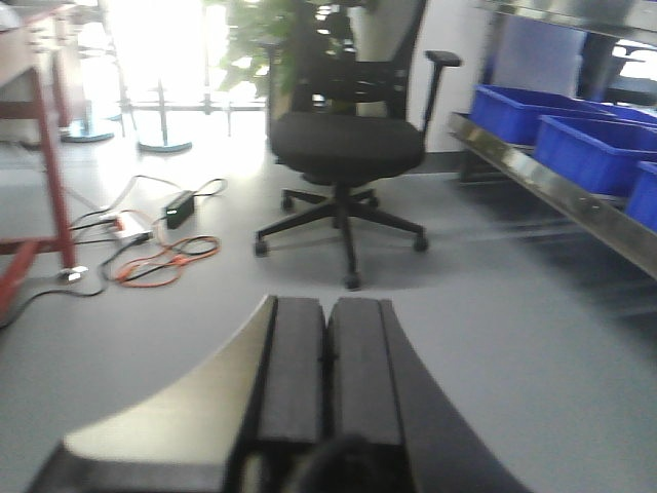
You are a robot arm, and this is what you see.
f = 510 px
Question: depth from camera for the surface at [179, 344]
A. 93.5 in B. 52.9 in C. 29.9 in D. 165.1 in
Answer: B

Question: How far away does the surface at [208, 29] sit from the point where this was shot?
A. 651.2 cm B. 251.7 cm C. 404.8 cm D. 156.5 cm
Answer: B

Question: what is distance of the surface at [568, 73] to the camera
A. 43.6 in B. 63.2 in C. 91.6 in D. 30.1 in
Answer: C

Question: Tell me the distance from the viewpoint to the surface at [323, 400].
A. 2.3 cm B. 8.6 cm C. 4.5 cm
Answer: B

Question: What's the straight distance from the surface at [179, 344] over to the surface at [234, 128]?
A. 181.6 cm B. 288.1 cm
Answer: A

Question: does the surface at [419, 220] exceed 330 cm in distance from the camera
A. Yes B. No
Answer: B

